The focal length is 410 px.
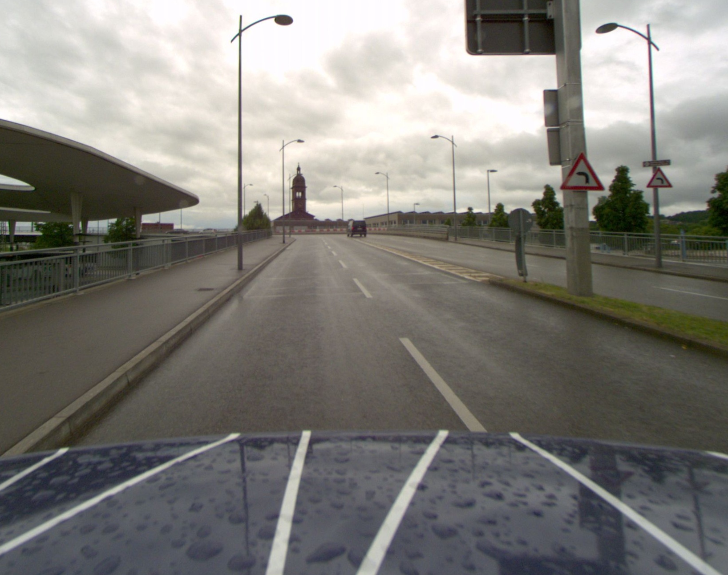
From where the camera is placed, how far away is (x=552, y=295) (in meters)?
9.16

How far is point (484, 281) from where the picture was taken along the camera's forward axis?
39.7 ft

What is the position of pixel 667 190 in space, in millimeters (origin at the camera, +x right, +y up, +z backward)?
(10210, 3422, -15191)

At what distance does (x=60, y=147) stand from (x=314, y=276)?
12265mm

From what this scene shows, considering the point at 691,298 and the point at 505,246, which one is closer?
the point at 691,298

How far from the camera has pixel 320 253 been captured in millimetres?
23254

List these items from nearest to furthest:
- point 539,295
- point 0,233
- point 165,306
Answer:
point 165,306, point 539,295, point 0,233

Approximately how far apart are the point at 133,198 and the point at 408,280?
2390 centimetres

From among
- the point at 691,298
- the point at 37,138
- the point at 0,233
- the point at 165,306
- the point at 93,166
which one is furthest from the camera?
the point at 0,233

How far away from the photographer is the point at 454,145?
3305 centimetres

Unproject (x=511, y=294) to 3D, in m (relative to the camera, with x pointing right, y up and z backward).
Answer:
(3.00, -0.10, -9.19)

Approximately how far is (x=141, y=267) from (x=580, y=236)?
20.5 metres

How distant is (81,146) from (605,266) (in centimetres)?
2202

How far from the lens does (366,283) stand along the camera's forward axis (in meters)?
11.4

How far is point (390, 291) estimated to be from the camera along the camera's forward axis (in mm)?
10066

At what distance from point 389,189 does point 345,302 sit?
50.4 metres

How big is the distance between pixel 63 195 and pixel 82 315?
2697cm

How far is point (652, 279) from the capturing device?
13977mm

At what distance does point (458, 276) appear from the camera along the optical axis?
41.2 ft

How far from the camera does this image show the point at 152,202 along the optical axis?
29.4 m

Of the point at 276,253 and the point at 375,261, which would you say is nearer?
the point at 375,261

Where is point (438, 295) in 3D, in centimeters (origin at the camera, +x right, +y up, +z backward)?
(156, -14, -948)

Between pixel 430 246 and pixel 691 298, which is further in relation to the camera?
pixel 430 246
